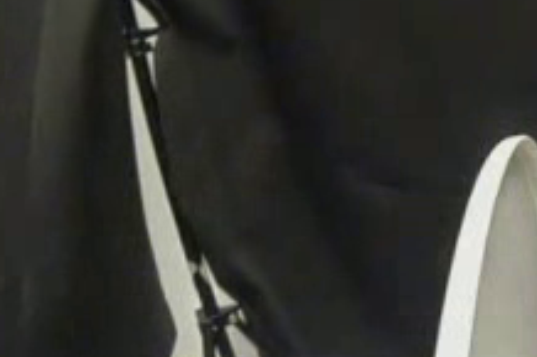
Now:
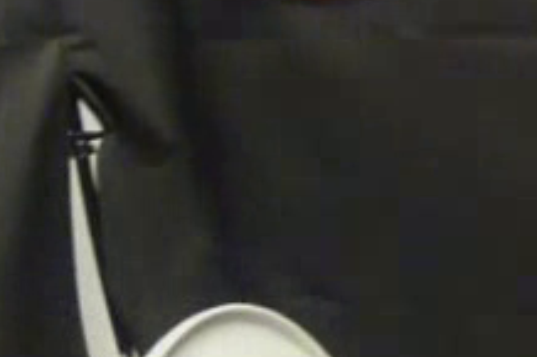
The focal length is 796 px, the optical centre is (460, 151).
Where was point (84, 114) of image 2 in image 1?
[138, 10]
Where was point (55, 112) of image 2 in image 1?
[106, 10]
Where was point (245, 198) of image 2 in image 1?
[312, 85]
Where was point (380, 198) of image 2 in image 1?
[459, 82]
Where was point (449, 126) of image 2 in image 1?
[530, 2]
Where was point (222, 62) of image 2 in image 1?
out of view
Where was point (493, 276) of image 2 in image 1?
out of view
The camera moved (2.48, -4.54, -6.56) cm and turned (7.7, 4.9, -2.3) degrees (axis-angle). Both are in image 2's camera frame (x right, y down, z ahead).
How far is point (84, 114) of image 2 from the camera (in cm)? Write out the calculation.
Match in image 1: (138, 10)
Lens distortion: too large to triangulate
Depth ≈ 125.6 cm
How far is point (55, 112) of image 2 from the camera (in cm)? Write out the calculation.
Match in image 1: (106, 10)
Lens distortion: too large to triangulate
Depth ≈ 117.3 cm
